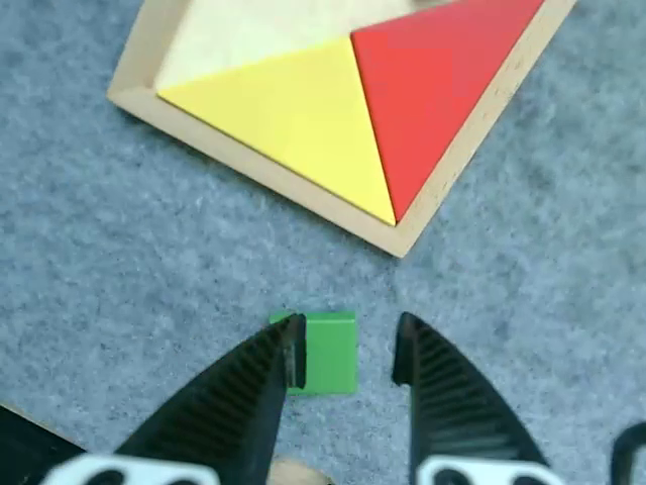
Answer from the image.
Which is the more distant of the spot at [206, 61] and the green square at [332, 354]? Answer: The green square at [332, 354] is further.
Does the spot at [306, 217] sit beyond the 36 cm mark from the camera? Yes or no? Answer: No
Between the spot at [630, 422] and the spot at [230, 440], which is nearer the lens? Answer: That would be the spot at [230, 440].
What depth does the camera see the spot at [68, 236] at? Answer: Looks like 17.7 cm.
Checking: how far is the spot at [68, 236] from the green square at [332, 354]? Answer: Looks like 11.2 cm.
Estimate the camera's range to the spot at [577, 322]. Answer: 19.0 cm or so.
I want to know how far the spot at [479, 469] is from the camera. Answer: Estimated at 7.3 cm.
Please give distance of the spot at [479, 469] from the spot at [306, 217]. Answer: About 11.7 cm, straight-line.
